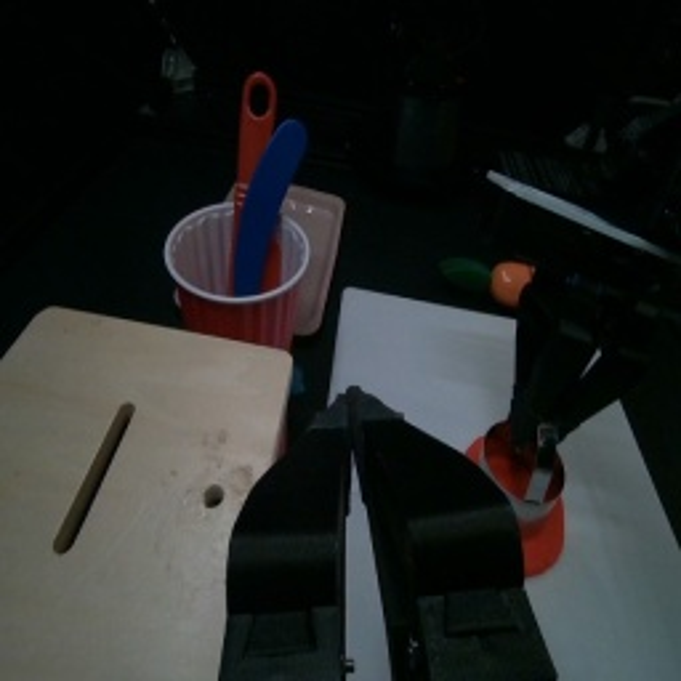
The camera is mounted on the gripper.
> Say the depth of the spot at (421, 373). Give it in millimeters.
368
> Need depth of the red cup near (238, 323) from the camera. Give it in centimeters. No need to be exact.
25
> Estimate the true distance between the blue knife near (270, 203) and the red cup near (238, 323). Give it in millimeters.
78
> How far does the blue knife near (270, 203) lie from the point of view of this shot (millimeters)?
296
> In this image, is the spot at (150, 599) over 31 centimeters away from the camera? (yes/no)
No.
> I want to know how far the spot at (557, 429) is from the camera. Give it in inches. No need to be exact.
10
